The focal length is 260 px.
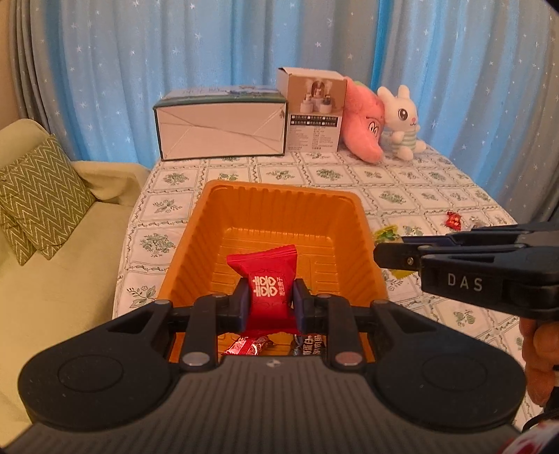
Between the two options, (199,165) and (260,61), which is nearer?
(199,165)

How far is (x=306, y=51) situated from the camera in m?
0.689

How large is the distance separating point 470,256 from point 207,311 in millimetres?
122

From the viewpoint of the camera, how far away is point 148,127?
895 millimetres

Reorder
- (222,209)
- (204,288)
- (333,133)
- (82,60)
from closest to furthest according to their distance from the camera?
(204,288)
(222,209)
(333,133)
(82,60)

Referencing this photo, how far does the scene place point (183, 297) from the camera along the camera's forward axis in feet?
0.771

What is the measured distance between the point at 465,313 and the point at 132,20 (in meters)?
1.175

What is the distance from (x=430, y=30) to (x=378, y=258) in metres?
0.817

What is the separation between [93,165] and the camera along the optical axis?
2.870 feet

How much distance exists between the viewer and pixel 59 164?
0.760 meters

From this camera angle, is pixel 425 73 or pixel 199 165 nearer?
pixel 199 165

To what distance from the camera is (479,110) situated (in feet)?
2.244

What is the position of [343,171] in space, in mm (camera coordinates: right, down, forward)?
(148, -101, 522)

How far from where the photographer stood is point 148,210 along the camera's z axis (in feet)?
1.283

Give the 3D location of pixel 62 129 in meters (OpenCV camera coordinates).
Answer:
(-0.973, -0.423, 0.853)

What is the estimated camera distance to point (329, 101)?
1.688ft

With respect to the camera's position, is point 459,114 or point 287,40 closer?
point 287,40

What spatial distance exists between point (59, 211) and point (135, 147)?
0.423m

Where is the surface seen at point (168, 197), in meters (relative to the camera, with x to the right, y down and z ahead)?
(-0.177, -0.039, 0.421)

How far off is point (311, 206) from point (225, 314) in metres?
0.278

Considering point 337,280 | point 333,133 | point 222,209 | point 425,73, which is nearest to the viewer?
point 337,280

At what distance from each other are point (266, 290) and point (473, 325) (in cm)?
31.5

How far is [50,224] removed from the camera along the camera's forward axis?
2.280 ft
